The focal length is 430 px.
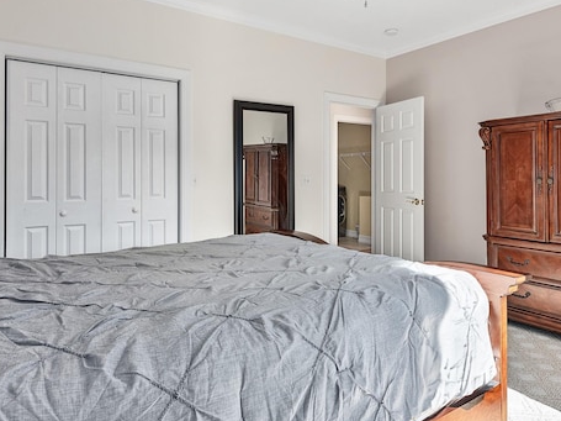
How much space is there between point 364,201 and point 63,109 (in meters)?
5.01

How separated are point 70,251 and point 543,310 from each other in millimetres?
3586

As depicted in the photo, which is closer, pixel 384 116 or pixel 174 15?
pixel 174 15

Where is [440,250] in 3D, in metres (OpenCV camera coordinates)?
(1.73, 0.42, 4.53)

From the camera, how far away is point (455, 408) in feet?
4.62

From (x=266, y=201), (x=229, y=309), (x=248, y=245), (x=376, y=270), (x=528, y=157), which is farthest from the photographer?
(x=266, y=201)

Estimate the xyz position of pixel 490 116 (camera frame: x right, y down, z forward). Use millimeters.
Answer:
(2027, -906, 3989)

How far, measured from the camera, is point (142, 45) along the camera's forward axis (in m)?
3.53

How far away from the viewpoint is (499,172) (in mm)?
3419

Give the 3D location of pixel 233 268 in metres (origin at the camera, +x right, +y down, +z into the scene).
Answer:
(-0.19, 0.23, 1.74)

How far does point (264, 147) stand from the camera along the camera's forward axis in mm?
4208

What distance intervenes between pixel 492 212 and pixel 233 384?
3191 mm

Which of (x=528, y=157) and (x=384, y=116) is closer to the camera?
(x=528, y=157)

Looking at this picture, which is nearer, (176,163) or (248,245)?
(248,245)

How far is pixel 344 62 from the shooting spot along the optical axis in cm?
471

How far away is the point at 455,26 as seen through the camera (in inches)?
163

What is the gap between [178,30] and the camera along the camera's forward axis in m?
3.69

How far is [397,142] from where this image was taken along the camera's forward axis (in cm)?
464

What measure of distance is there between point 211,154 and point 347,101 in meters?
1.77

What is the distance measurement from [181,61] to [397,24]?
2.12m

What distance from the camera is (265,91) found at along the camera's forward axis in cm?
418

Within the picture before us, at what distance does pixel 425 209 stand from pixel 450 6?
6.74 feet

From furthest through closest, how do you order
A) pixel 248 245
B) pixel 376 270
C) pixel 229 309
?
pixel 248 245, pixel 376 270, pixel 229 309
